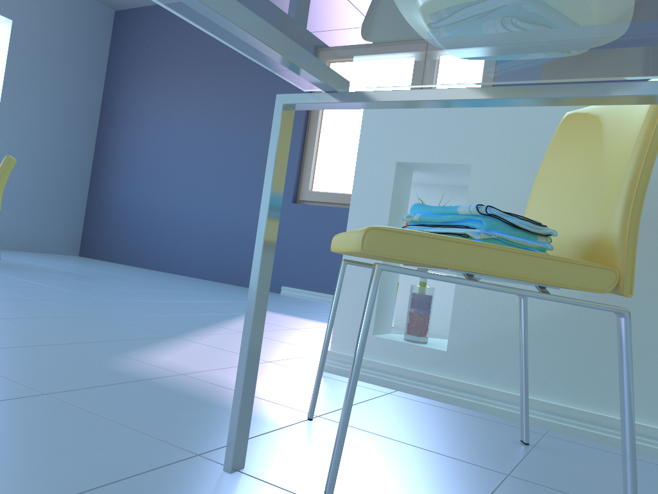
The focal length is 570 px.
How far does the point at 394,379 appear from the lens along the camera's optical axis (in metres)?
1.54

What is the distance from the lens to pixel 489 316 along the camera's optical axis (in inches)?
56.5

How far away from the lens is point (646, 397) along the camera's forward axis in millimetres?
1248

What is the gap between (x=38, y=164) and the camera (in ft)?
17.2

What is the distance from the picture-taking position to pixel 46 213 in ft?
17.6

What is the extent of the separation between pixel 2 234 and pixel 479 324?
4862mm

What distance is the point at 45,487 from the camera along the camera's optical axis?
2.29 ft

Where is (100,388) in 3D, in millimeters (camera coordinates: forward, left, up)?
(1161, 465, -287)

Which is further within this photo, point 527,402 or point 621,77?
point 527,402

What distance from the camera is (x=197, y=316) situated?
247 centimetres

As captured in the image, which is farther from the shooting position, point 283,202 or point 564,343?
point 283,202

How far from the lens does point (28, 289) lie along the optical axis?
8.47ft

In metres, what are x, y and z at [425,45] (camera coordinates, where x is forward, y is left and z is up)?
(0.64, -0.11, 0.23)

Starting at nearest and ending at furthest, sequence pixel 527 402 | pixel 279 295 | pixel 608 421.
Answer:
1. pixel 527 402
2. pixel 608 421
3. pixel 279 295

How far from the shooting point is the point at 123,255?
17.6 ft

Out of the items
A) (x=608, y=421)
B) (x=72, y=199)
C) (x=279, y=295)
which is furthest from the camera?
(x=72, y=199)

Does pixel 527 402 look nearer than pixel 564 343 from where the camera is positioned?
Yes

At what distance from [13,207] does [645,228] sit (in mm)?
5206

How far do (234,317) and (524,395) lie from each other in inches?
65.0

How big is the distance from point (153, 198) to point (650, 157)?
488 cm

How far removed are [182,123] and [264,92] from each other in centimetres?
92

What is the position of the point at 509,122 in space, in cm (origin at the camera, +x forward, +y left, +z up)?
(145, -46, 32)

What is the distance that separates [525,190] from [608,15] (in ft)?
3.07
